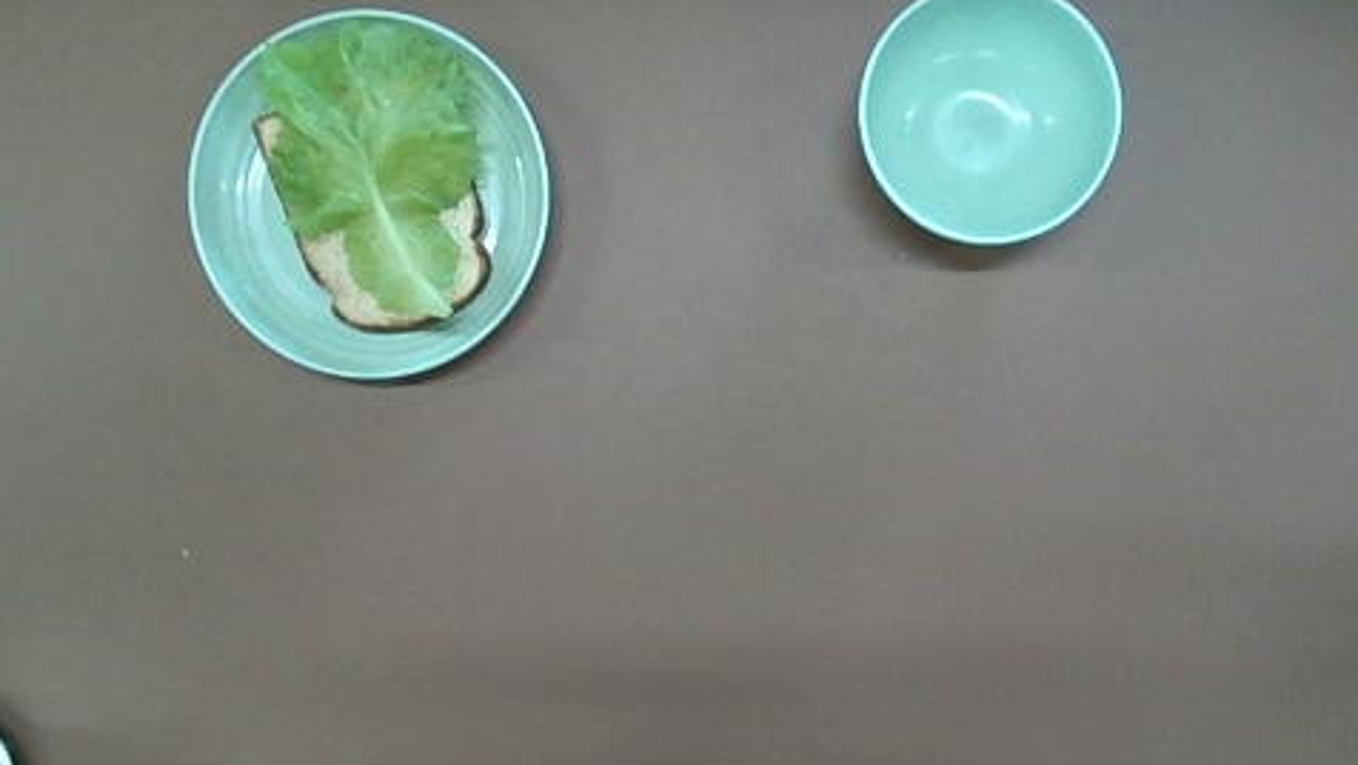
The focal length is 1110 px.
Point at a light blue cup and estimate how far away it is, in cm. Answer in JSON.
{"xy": [991, 89], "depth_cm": 60.0}
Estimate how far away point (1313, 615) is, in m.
0.63
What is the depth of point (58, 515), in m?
0.64
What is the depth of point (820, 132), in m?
0.62
